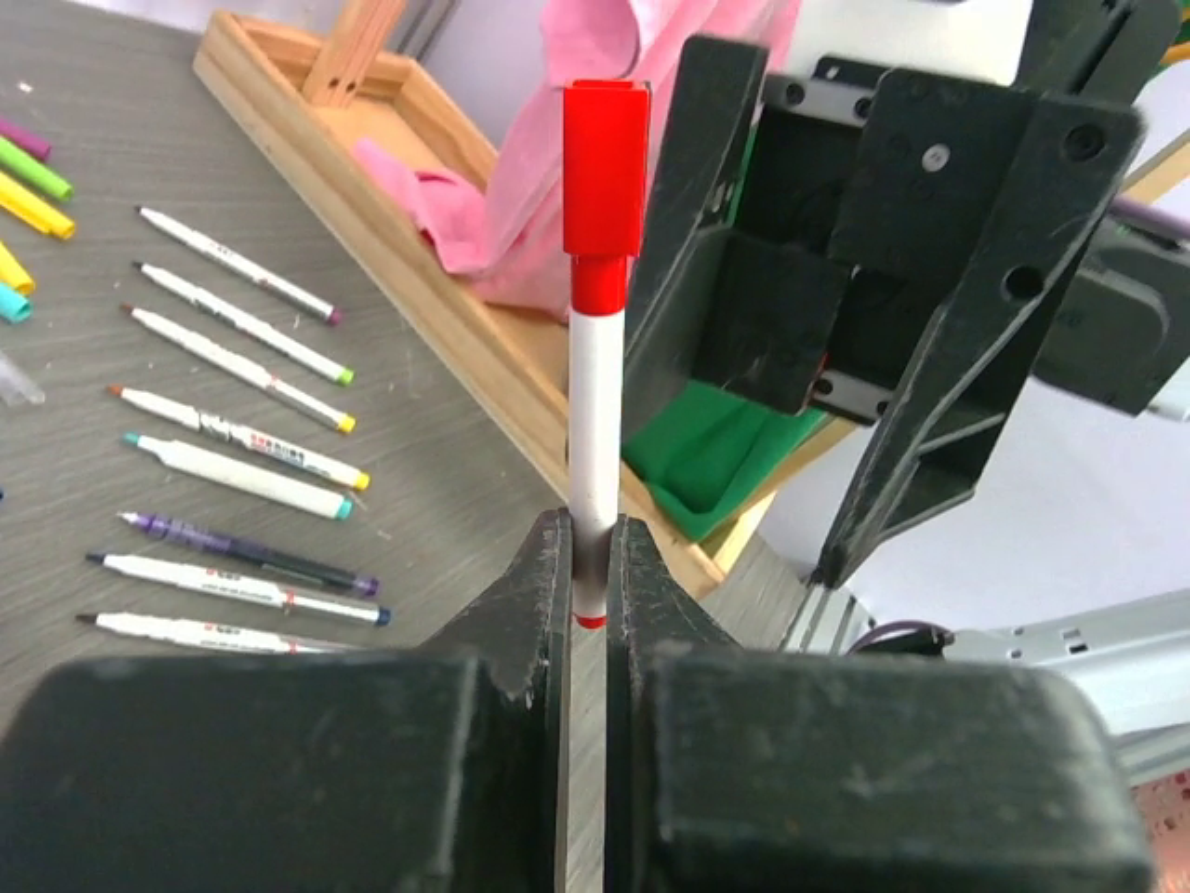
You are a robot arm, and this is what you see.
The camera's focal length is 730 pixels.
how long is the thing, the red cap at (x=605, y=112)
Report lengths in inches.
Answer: 1.3 inches
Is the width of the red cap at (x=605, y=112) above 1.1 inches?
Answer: No
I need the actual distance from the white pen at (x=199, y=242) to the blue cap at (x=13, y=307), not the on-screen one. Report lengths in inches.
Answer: 5.0 inches
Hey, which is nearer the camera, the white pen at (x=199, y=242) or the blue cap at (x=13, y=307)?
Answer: The blue cap
